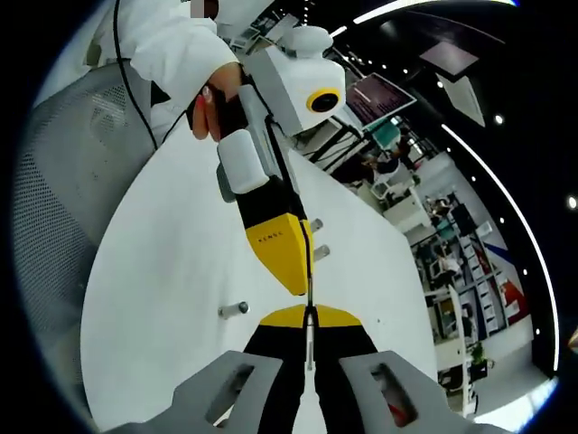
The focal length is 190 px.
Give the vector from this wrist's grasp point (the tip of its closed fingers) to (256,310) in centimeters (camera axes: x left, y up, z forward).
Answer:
(6.6, -6.4, 12.0)

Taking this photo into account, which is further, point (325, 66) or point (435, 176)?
point (435, 176)

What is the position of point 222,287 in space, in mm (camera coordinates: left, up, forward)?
(105, -89, 230)

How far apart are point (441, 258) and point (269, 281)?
4.442 metres

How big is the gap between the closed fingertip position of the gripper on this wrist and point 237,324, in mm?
145

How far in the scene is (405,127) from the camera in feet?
13.182

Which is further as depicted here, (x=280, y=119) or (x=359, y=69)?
(x=359, y=69)

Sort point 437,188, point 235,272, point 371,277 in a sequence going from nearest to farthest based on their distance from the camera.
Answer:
point 235,272
point 371,277
point 437,188

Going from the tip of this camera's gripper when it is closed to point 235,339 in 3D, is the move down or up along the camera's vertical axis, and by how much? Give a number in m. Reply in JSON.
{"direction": "down", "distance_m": 0.089}

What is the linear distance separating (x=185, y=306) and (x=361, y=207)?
0.673 m

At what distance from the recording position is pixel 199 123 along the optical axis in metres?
0.125

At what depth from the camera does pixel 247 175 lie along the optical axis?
91 mm

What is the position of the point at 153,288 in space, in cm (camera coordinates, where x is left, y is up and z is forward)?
(17.1, -7.8, 16.4)

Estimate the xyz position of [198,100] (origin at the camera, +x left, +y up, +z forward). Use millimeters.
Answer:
(82, 96, 113)

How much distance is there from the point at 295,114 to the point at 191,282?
220 millimetres

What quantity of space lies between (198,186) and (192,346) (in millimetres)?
238

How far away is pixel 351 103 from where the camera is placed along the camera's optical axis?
0.641 meters

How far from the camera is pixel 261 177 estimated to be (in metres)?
0.091

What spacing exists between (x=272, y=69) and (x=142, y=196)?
241 mm

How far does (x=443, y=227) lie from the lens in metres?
3.123

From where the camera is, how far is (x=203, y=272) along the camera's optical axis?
8.73 inches

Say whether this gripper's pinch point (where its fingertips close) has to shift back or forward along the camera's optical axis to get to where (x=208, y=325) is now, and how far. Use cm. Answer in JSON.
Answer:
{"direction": "forward", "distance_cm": 6.3}

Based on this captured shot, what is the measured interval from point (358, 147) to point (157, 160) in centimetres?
222.2

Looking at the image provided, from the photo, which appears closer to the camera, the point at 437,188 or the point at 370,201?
the point at 370,201

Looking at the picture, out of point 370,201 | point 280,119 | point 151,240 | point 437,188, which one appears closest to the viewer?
point 280,119

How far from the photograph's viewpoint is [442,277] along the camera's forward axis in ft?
10.387

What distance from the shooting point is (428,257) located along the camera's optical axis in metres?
3.538
